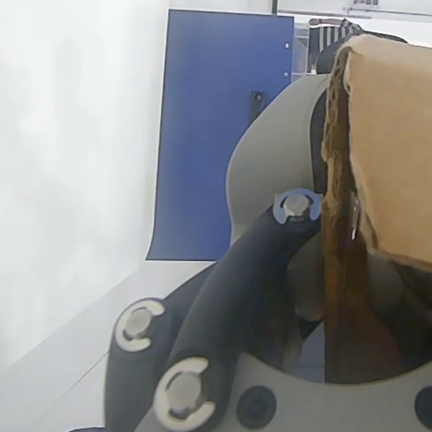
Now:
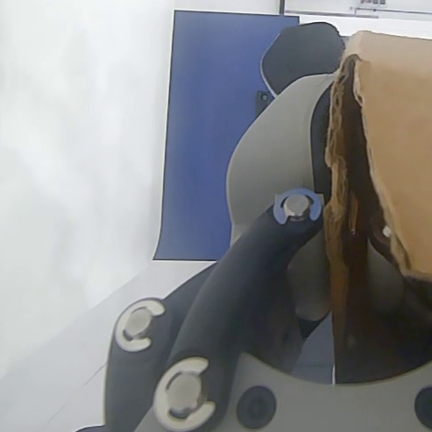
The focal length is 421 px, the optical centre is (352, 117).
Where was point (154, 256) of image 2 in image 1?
[147, 256]
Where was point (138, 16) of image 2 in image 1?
[133, 15]
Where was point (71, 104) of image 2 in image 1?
[65, 103]
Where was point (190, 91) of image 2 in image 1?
[184, 91]
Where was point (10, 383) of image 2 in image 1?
out of view
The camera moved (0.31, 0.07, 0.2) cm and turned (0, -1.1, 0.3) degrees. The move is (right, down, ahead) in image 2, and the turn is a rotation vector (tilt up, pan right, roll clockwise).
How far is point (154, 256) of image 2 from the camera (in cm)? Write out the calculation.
Match in image 1: (147, 256)
Lens distortion: too large to triangulate
Estimated depth ≈ 58.2 cm
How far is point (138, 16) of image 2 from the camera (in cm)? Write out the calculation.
Match in image 1: (133, 15)
Lens distortion: small
Corrected for the turn = (133, 15) rotated by (0, 1.1, -0.3) degrees = (143, 17)
Disparity in x = 143 - 138 = 5 px, too small to triangulate
Estimated depth ≈ 48.5 cm
